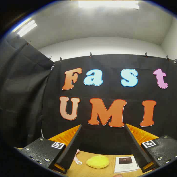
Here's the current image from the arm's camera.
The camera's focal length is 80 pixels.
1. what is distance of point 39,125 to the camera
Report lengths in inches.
35.4 inches.
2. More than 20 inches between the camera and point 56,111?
Yes.
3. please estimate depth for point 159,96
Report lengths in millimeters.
547 millimeters.
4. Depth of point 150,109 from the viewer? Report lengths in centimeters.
54.9 centimeters.
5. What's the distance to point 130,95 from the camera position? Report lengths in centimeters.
68.4 centimeters.
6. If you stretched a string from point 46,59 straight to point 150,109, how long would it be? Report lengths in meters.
1.691 meters.
